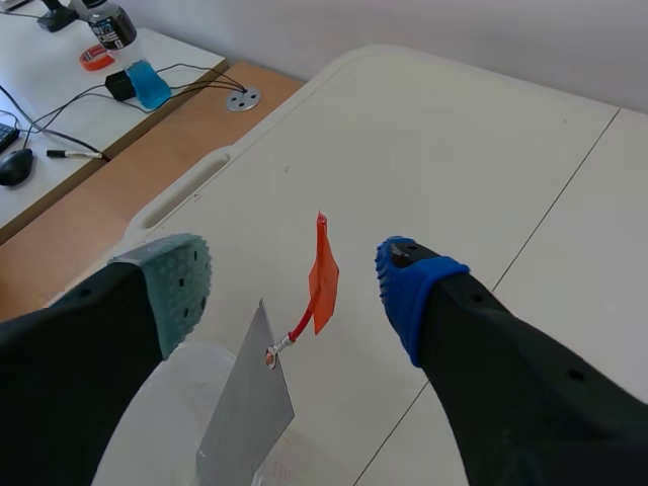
Q: Guess how far the spot at pixel (369, 145) is from the lens. Tell me briefly.
A: The depth is 35.8 centimeters.
Q: I want to know how far the spot at pixel (117, 25) is from the camera. Tell me briefly.
A: Around 70.0 centimeters.
Q: Are the camera and the spot at pixel (96, 100) separated by more than 200 centimeters?
A: No
Q: The spot at pixel (452, 74) nearer to the lens than the spot at pixel (482, 53)?
A: Yes
Q: which one is more distant the spot at pixel (266, 97) or the spot at pixel (394, 154)
Tell me briefly.
A: Farther: the spot at pixel (266, 97)
